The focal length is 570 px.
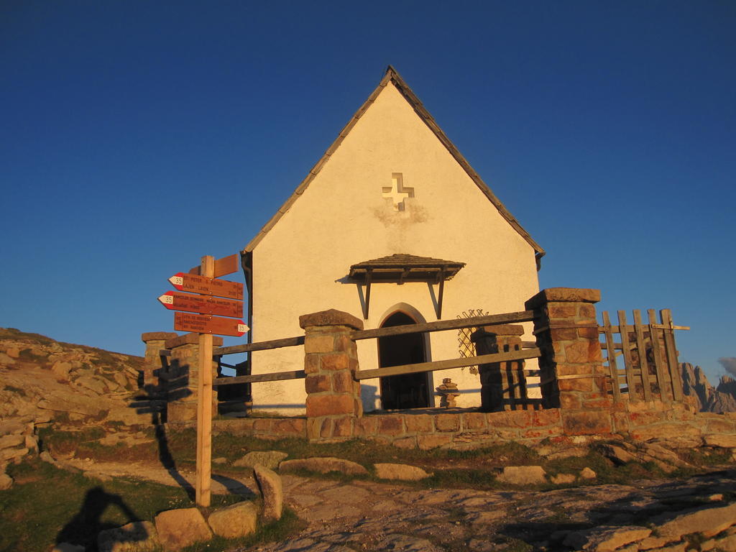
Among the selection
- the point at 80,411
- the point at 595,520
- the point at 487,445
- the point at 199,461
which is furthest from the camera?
the point at 80,411

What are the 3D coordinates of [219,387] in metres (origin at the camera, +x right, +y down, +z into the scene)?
(-3.94, 2.95, 15.24)

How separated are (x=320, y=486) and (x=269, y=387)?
7.41 metres

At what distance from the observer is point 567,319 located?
736 centimetres

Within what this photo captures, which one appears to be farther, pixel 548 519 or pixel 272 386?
pixel 272 386

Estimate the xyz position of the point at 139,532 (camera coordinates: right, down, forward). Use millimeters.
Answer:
(-1789, 2009, 4496)

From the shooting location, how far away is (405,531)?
14.3 feet

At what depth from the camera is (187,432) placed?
8.78 metres

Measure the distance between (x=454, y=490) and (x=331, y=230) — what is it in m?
9.58

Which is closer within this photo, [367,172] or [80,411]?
[80,411]

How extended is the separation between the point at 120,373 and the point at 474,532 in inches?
444

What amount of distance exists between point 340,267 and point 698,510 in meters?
10.9

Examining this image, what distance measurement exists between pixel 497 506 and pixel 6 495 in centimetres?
468

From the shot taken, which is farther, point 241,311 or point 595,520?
point 241,311

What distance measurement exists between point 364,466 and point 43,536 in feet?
10.4

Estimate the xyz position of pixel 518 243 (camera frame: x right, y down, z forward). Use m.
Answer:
(3.92, -0.85, 14.92)

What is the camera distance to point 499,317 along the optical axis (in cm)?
762

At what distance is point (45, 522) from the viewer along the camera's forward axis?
4941mm

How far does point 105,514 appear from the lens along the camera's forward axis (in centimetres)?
510

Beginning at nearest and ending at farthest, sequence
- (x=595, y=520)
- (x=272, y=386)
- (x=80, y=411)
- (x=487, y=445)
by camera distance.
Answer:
(x=595, y=520) < (x=487, y=445) < (x=80, y=411) < (x=272, y=386)

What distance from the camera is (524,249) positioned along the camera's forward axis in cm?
1487

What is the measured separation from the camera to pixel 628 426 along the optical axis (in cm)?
713

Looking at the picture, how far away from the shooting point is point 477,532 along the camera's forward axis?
13.7ft
